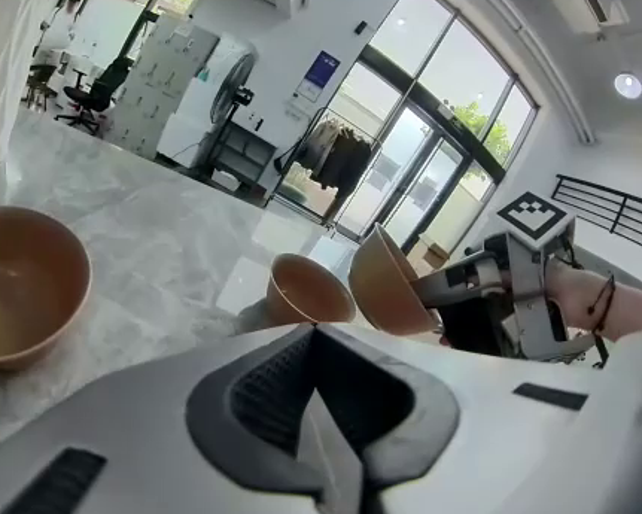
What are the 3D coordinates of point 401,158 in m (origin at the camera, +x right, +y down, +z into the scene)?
(1.341, -1.575, 3.357)

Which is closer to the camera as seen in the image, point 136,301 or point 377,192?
point 136,301

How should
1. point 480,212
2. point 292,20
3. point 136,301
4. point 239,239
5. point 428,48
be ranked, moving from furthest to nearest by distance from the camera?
point 480,212 → point 428,48 → point 292,20 → point 239,239 → point 136,301

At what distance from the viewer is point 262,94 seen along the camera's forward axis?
7.872ft

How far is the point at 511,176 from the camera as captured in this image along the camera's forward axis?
352.9cm

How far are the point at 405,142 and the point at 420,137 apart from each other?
0.952ft

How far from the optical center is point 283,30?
201.3 centimetres

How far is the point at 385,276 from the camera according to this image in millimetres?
187

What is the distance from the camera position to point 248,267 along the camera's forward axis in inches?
12.03

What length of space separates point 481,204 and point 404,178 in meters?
1.958

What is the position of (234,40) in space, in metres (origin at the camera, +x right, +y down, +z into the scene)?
(-1.049, -2.580, 1.859)

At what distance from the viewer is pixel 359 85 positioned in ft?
8.768

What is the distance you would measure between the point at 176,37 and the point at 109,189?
3.119 meters

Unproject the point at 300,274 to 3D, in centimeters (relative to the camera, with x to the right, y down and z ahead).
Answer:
(-2.8, 2.5, 31.0)

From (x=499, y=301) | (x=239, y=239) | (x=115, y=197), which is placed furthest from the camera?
(x=239, y=239)

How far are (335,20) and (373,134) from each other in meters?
1.759

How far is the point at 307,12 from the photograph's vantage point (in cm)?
192.1

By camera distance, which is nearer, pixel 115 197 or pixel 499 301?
pixel 499 301

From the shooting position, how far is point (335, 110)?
2808 mm

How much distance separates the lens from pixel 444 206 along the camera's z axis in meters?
3.872

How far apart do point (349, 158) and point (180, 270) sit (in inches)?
112.60

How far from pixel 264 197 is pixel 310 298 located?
2.986m

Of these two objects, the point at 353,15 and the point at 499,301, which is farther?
the point at 353,15
